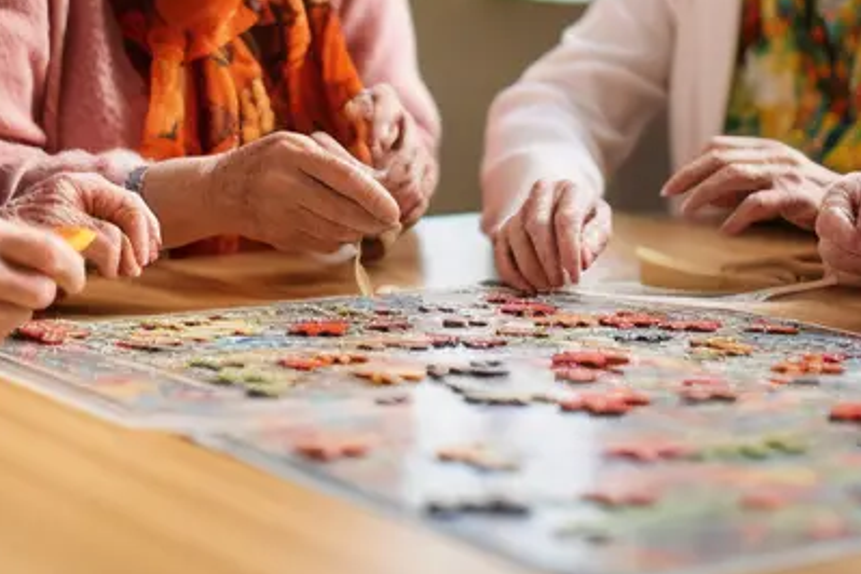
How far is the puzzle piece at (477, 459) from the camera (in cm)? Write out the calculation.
Edge pixels: (434, 452), (520, 467)
True size ≈ 5.7 cm
Size in the image = √((520 − 434)² + (467 − 452)²) = 87 px
Focal length ≈ 2230 px
Depth = focal length × true size / size in the image = 2230 × 5.7 / 87 = 146.1 cm
